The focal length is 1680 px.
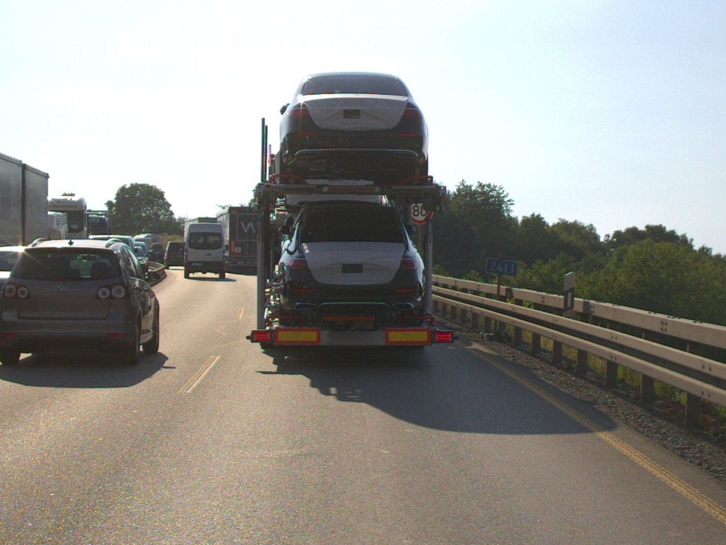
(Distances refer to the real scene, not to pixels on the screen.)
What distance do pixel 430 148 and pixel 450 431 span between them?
6875mm

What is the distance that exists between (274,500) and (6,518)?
5.49 ft

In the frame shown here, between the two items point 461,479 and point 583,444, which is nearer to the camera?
point 461,479

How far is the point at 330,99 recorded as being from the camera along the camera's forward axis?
20.3 m

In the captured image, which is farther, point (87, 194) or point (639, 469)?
point (87, 194)

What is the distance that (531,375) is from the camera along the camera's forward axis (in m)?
19.9

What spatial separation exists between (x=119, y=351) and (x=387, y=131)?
4.18 metres

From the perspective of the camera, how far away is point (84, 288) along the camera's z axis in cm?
1980

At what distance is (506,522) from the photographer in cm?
935

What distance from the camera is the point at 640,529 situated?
9105 millimetres

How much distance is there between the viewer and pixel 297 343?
67.0 ft

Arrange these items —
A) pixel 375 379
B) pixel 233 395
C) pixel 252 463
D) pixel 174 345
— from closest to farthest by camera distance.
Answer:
pixel 252 463, pixel 233 395, pixel 375 379, pixel 174 345

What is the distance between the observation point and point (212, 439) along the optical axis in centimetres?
1316

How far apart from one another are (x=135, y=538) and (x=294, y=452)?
13.2 feet

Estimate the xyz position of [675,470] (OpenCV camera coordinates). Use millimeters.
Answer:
(2169, 1365, 11605)

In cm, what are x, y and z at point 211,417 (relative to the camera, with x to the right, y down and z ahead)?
(-134, 128, 1490)

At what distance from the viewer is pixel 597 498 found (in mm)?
10250

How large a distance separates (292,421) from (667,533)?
19.7 feet

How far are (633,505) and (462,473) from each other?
1.63 meters

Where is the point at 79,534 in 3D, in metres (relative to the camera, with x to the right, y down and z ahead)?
(-1.49, 1.37, 8.83)

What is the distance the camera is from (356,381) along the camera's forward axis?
739 inches

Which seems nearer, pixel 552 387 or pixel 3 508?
pixel 3 508

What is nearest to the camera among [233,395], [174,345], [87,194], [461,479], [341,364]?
[461,479]
